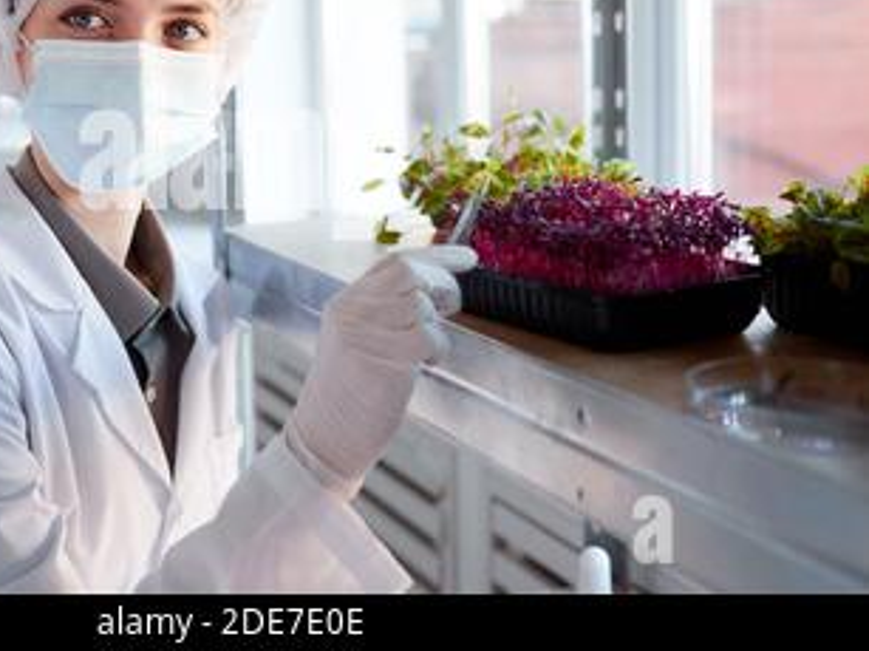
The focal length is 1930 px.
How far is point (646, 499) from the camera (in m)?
1.294
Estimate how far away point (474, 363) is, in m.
1.476
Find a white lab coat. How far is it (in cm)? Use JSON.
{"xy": [69, 434], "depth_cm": 152.0}
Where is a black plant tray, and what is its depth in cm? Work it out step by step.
Pixel: (615, 309)
Opposite edges: (462, 304), (757, 315)
Apparent span = sqrt((757 - 462)^2 + (315 - 304)^2) = 295 px
Real span: about 22.0 cm
Distance = focal length * real span / apparent span = 1930 * 22.0 / 295 = 143.9 cm
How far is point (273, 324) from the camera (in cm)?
175.5
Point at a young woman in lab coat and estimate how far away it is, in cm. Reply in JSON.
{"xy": [97, 304], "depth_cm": 157.8}
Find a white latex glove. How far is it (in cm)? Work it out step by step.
Pixel: (372, 360)
Opposite edges: (315, 471), (434, 247)
Apparent span = sqrt((434 - 315)^2 + (471 - 247)^2) = 254 px
Real span: about 18.6 cm
Distance = focal length * real span / apparent span = 1930 * 18.6 / 254 = 141.3 cm
